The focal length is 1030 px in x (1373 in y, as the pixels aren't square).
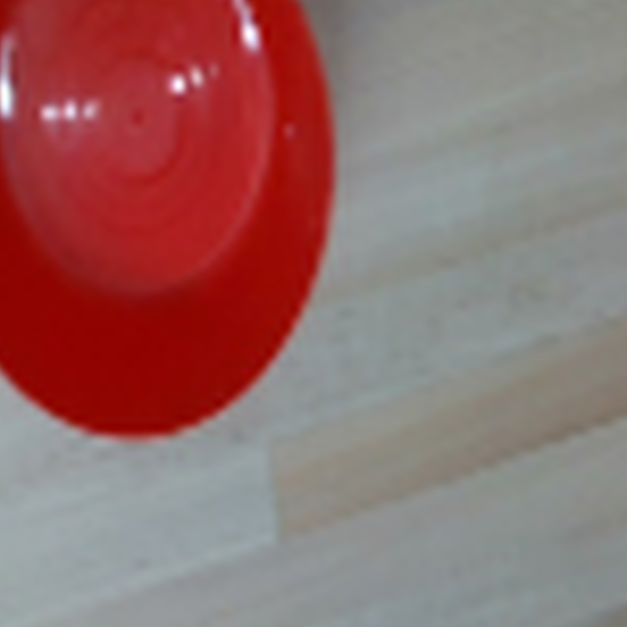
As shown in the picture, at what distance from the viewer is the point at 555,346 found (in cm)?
41.3

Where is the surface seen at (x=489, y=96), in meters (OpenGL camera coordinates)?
(0.064, 0.060, -0.380)

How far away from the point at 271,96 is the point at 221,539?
0.437 feet

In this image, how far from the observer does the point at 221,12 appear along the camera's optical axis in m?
0.356

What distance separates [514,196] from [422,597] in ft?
0.441

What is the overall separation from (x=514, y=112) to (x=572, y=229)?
0.044 metres

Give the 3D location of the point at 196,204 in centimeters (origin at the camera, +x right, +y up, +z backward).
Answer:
(-4.2, 2.9, -37.1)

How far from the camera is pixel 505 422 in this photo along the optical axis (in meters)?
0.419

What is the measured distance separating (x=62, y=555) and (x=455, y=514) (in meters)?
0.158

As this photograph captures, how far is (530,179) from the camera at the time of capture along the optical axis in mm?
391

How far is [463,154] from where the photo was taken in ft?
1.263

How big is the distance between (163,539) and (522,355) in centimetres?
15.3

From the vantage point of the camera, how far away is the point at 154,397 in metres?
0.354

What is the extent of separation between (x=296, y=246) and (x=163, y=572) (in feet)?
0.396

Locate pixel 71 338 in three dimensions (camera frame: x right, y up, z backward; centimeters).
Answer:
(-8.3, -0.7, -35.8)

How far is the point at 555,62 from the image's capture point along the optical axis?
14.97 inches

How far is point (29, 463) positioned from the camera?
38.4cm

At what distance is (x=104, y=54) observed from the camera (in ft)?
1.164
